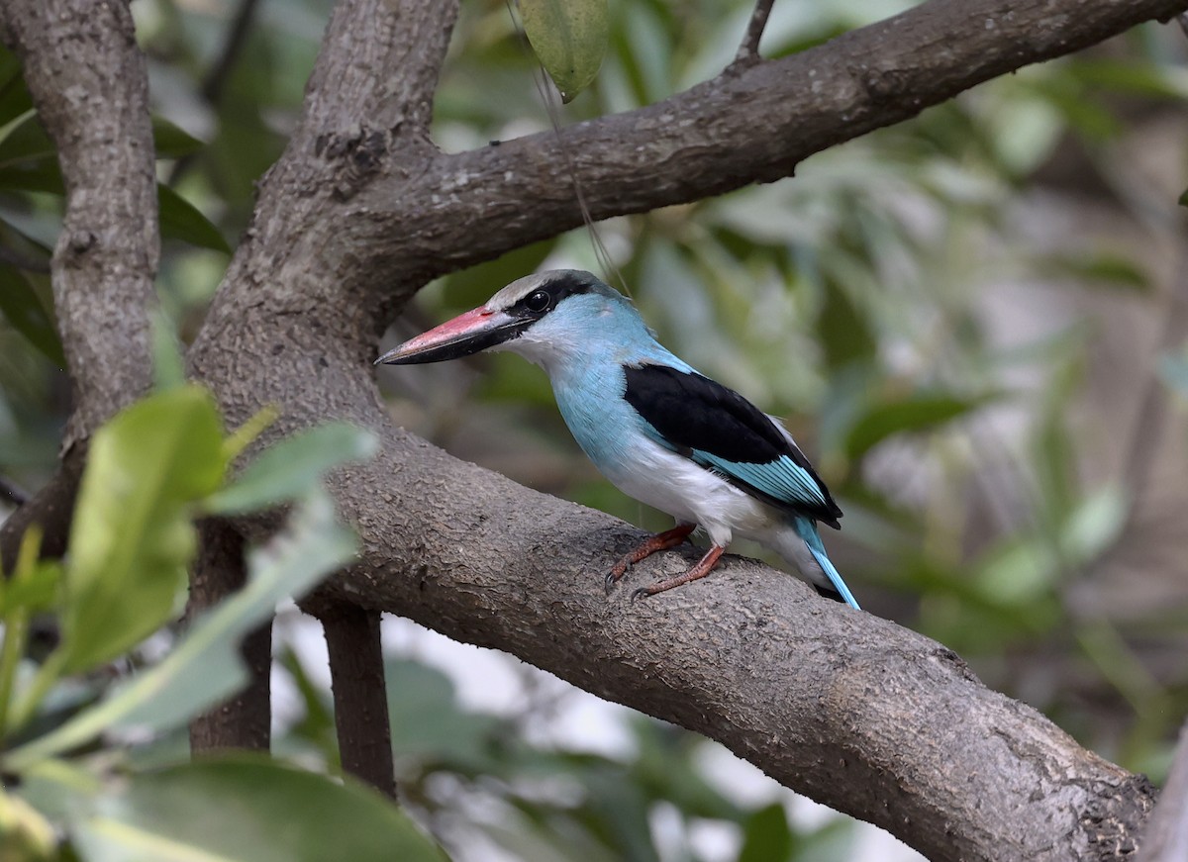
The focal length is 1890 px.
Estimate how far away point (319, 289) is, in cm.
83.1
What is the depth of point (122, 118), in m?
0.86
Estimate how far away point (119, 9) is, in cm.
87.7
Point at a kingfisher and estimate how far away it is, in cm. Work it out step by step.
Pixel: (653, 423)
Edge pixels: (489, 302), (856, 605)
Size in the image = √((856 − 489)² + (605 − 302)²) = 476 px
Actual size ≈ 20.7 cm
Depth = focal length × actual size ÷ size in the image = 1890 × 20.7 ÷ 476 = 82.2 cm
